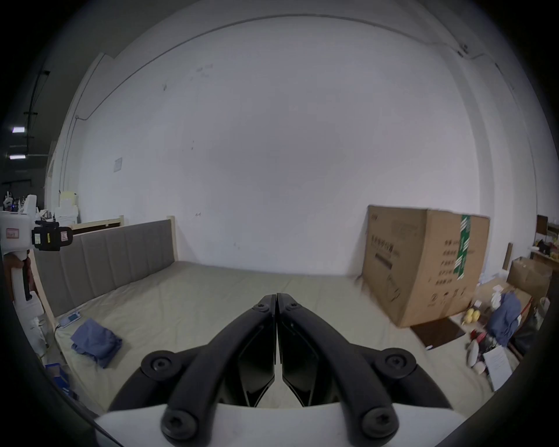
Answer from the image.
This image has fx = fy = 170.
please estimate depth for the surface at <329, 212> Answer: Estimated at 1.066 metres.
Tell me the distance between the camera and the surface at <214, 240>. Answer: 1.199 metres.
Depth of the surface at <329, 209> from the viewer? Answer: It's about 1.064 metres away.
In the actual world, the surface at <329, 212> is how far from the surface at <409, 309>? Answer: I'd say 0.753 metres.
Work out how far the surface at <342, 203> is from the camera's viewpoint. Answer: I'd say 1.048 metres.
